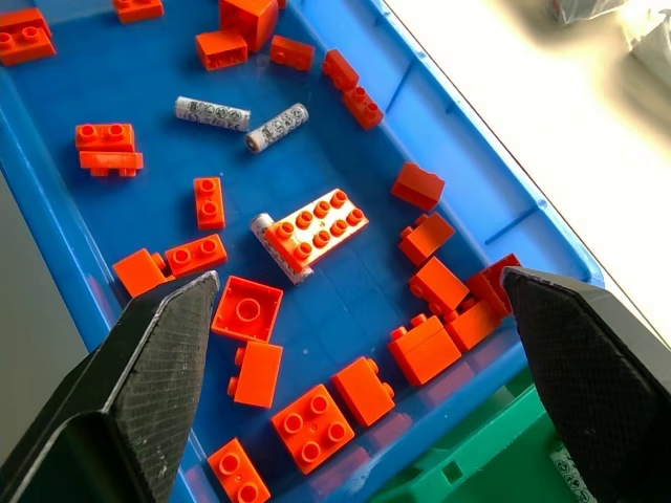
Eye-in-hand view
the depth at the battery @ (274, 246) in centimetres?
22.1cm.

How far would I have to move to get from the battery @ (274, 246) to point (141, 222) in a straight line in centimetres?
7.6cm.

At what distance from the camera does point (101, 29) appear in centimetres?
26.8cm.

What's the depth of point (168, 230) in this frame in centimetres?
22.9cm.

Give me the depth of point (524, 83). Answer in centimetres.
33.8cm.

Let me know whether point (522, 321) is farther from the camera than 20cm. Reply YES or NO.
NO.

